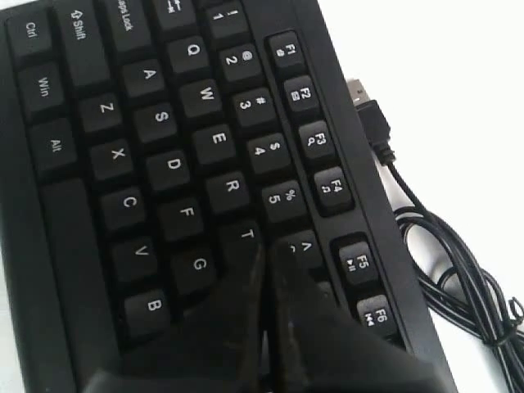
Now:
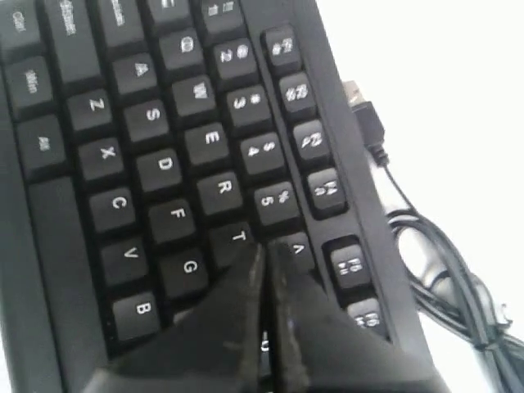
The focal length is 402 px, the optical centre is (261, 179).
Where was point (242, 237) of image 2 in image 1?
[251, 234]
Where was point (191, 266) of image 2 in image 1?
[201, 263]
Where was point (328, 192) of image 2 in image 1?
[334, 190]
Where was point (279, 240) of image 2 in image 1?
[286, 238]
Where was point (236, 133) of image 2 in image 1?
[242, 134]
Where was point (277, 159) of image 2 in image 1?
[284, 158]
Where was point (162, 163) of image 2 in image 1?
[171, 163]
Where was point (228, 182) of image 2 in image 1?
[236, 182]
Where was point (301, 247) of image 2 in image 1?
[309, 245]
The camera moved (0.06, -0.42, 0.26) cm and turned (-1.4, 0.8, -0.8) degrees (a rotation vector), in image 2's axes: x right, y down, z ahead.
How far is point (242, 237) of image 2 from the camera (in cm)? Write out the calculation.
Match in image 1: (251, 234)
Lens distortion: small
Corrected for the turn = (251, 234) rotated by (1.4, -0.8, 0.8) degrees = (245, 224)
Disparity in y = 224 - 237 = -13 px
Pixels from centre = 224 - 179 = 45 px
Depth = (focal length * move down - pixels from centre * move ahead) / disparity = (402 * (-0.42) - 45 * 0.26) / (-13) = (-168.84 - 11.7) / (-13) = -180.54 / (-13) = 13.9 cm
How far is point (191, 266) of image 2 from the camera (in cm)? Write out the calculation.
Match in image 1: (201, 263)
Lens distortion: small
Corrected for the turn = (201, 263) rotated by (1.4, -0.8, 0.8) degrees = (194, 252)
Disparity in y = 252 - 266 = -14 px
Pixels from centre = 252 - 179 = 73 px
Depth = (focal length * move down - pixels from centre * move ahead) / disparity = (402 * (-0.42) - 73 * 0.26) / (-14) = (-168.84 - 18.98) / (-14) = -187.82 / (-14) = 13.4 cm
